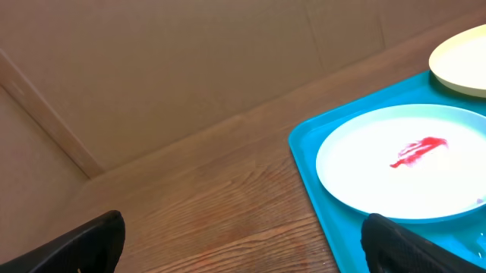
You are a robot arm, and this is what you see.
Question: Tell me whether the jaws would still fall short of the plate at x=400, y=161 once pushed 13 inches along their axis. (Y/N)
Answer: N

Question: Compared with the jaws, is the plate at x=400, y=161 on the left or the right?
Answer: right

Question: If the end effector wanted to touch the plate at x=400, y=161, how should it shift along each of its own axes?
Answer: 7.1 inches to the right, 3.1 inches down, 6.8 inches forward

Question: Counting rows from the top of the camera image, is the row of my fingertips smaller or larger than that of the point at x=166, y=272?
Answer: smaller

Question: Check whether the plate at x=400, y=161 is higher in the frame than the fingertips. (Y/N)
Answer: Y

